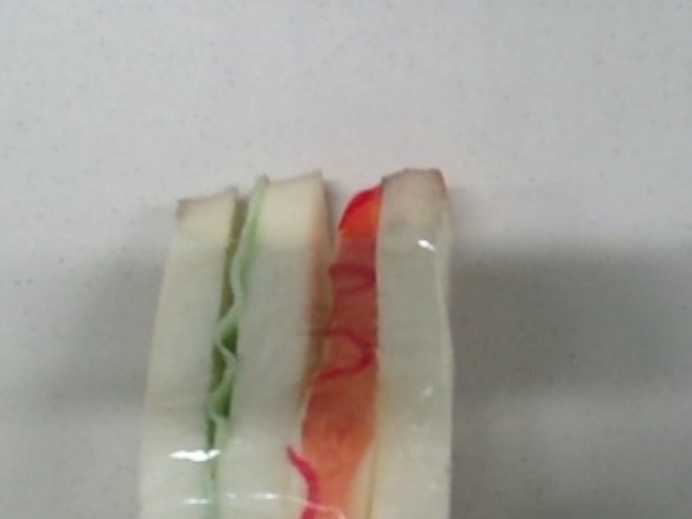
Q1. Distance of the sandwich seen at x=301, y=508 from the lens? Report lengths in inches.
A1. The camera is 4.7 in from the sandwich seen at x=301, y=508.

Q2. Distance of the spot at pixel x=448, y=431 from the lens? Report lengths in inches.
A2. The camera is 5.1 in from the spot at pixel x=448, y=431.

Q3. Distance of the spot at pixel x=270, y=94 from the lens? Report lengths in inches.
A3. The camera is 6.7 in from the spot at pixel x=270, y=94.

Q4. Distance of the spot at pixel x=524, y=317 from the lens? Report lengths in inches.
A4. The camera is 6.9 in from the spot at pixel x=524, y=317.

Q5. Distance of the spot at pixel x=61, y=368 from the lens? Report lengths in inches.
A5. The camera is 6.9 in from the spot at pixel x=61, y=368.

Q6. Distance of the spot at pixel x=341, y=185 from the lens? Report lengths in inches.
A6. The camera is 6.8 in from the spot at pixel x=341, y=185.

